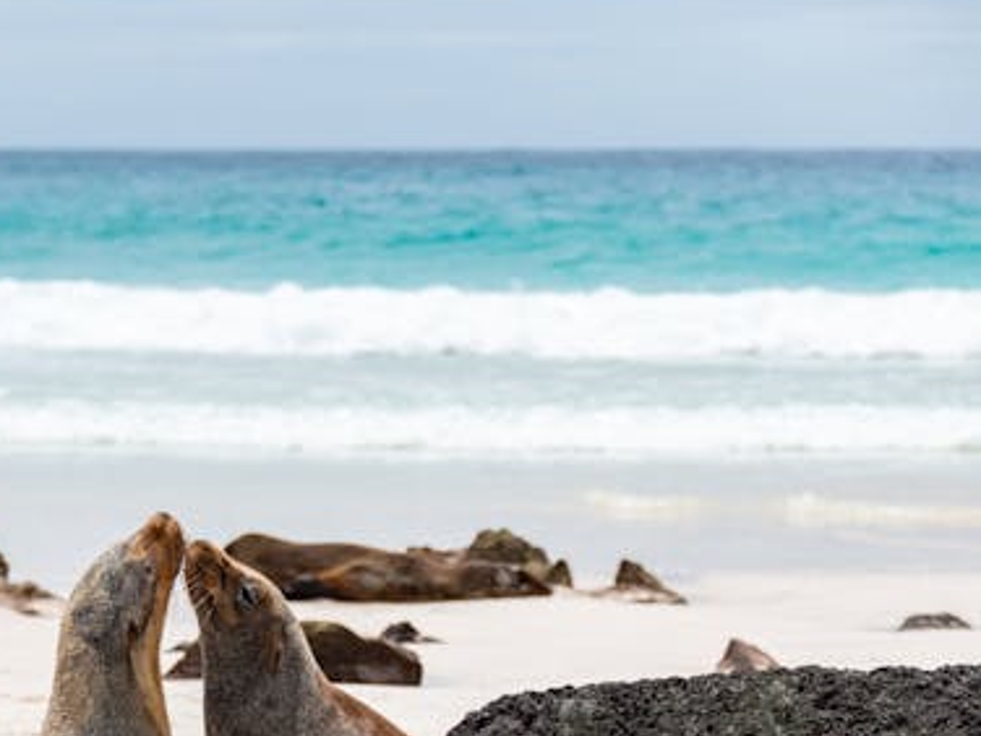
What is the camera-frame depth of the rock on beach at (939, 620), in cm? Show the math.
Opposite edges: (897, 628), (971, 627)
Real size across the view: about 35.0 cm
Size in pixels = sqrt((971 - 897)^2 + (628 - 627)^2) = 74 px
Focal length: about 6120 px
Distance = focal length * real size / size in pixels = 6120 * 35.0 / 74 = 2894.6 cm
